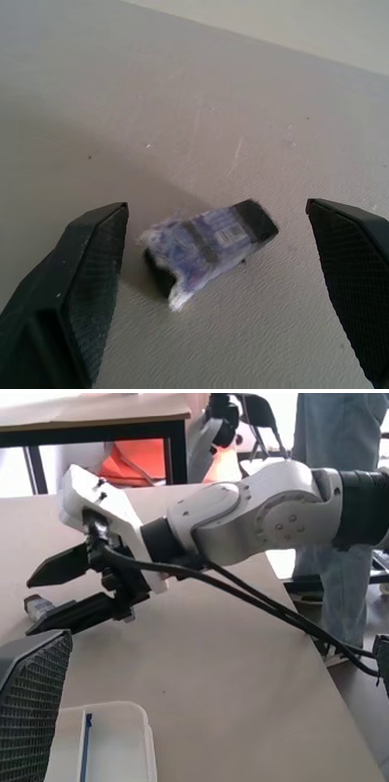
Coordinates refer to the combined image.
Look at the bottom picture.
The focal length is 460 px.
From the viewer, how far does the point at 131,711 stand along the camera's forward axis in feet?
0.933

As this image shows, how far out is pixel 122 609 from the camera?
0.350 metres

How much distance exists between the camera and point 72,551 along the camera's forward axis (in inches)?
15.20

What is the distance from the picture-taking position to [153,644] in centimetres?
35.0

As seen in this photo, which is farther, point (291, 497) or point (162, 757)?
point (291, 497)

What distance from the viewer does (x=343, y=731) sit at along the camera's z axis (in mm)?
271

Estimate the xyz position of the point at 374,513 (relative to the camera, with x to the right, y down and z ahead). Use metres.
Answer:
(0.135, -0.055, 0.345)

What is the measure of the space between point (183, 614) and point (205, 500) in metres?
0.097

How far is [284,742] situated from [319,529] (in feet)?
0.538

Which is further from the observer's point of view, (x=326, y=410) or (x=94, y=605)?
(x=326, y=410)

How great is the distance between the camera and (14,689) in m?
0.073

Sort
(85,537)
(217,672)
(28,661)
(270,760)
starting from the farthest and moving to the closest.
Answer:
(85,537), (217,672), (270,760), (28,661)

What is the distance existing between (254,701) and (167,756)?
2.85 inches

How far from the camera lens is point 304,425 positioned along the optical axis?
4.196 feet

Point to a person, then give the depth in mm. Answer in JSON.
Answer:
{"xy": [343, 412], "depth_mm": 1126}

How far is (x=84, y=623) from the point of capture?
35.1cm

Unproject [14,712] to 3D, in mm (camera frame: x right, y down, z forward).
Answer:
(-29, 20, 72)

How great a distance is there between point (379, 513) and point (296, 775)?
0.677 ft
